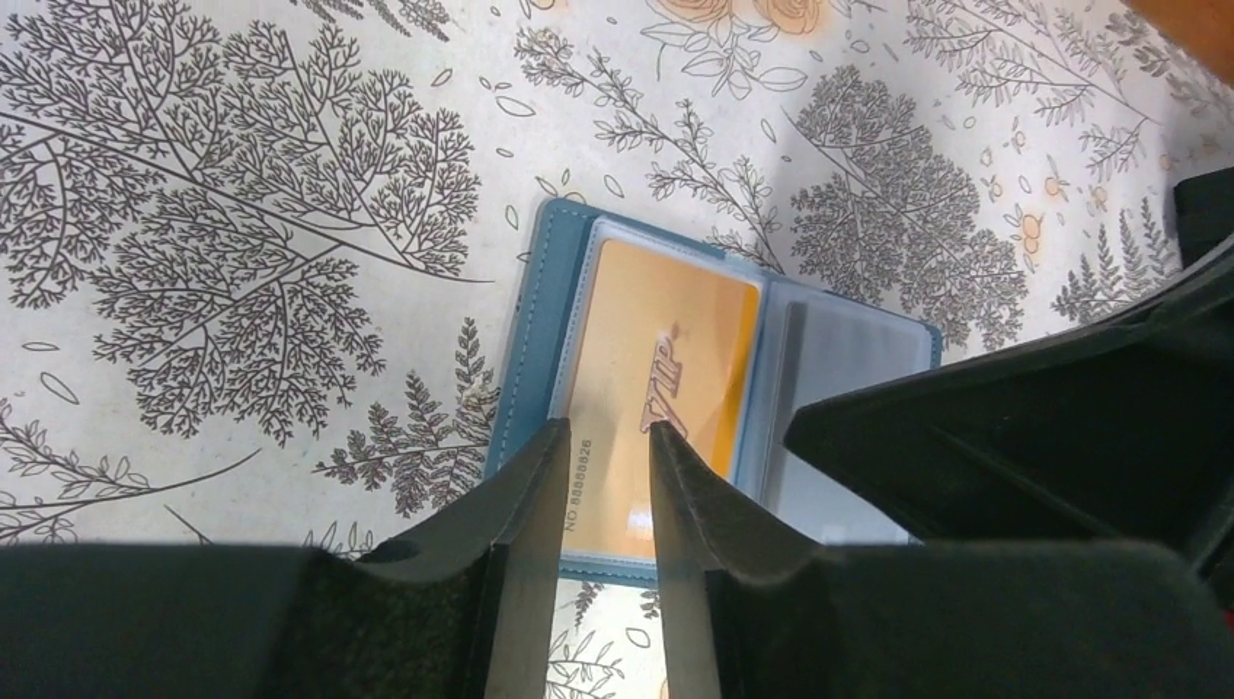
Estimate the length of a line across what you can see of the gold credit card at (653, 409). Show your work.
Actual span ≈ 8.6 cm
Edge pixels: (627, 555), (681, 261)
Span in the image = sqrt((681 - 627)^2 + (555 - 261)^2) = 299 px
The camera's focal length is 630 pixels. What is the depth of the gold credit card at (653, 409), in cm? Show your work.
Depth = focal length * actual span / span in the image = 630 * 8.6 / 299 = 18.1 cm
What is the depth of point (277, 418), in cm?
15.2
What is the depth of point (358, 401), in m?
0.159
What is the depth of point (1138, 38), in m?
0.298
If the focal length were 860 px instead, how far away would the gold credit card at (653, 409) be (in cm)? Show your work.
Depth = focal length * actual span / span in the image = 860 * 8.6 / 299 = 24.7 cm
